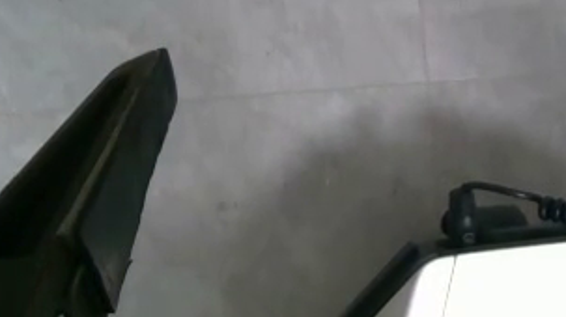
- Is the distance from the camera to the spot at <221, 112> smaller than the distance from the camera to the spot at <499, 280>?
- Nope.
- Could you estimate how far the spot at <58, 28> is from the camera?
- Around 0.716 meters.
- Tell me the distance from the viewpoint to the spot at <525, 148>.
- Around 0.714 meters.
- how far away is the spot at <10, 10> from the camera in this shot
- Around 0.714 meters.
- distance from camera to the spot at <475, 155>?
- Around 0.716 meters.
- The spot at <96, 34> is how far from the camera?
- Around 0.716 meters.
